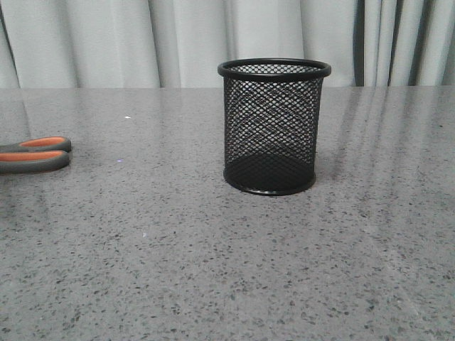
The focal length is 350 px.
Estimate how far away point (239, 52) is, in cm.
66.7
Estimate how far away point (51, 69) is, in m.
0.66
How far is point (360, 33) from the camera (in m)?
0.75
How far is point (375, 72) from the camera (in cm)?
67.5
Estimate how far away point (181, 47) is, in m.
0.65
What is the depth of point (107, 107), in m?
0.72
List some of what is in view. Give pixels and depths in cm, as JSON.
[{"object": "black mesh pen bucket", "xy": [272, 132], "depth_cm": 25.9}, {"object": "grey-white curtain", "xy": [59, 43], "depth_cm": 64.0}]
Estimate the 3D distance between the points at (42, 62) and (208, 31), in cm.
31.5
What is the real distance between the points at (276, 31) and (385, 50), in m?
0.21
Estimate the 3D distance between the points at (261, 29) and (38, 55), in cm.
41.2
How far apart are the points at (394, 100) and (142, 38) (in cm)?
50.7
